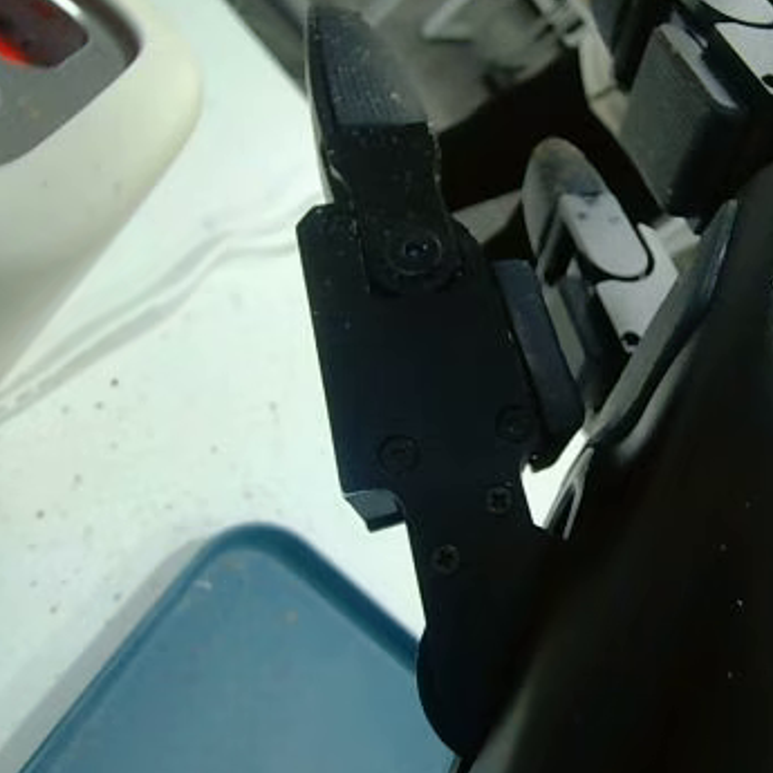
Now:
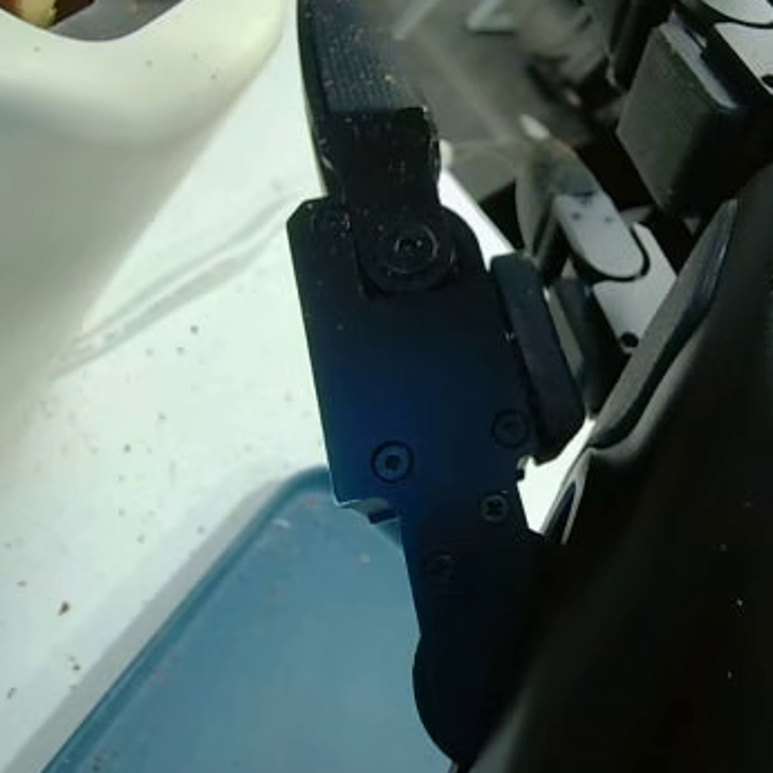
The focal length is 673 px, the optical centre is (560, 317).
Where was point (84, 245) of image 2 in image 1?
out of view
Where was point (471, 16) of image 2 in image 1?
[427, 24]
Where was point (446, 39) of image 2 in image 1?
[402, 46]
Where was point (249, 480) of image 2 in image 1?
[170, 540]
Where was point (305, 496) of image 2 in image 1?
[229, 554]
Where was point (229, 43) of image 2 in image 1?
[136, 146]
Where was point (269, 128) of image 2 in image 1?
[203, 164]
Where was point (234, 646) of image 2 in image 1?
[150, 717]
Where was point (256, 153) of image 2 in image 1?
[188, 191]
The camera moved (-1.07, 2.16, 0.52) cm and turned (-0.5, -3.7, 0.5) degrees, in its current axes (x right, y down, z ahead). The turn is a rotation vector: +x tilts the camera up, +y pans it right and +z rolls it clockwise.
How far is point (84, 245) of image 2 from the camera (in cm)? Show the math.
Same point in image 1: out of view, so can't triangulate
Depth ≈ 13.5 cm
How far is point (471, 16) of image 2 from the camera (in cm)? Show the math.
Same point in image 1: (427, 24)
Lens distortion: small
Corrected for the turn = (427, 24) rotated by (0.5, 3.7, -0.5) degrees = (469, 21)
Shift in y = 21 − 16 = 5 px, too small to triangulate
Depth ≈ 307.6 cm
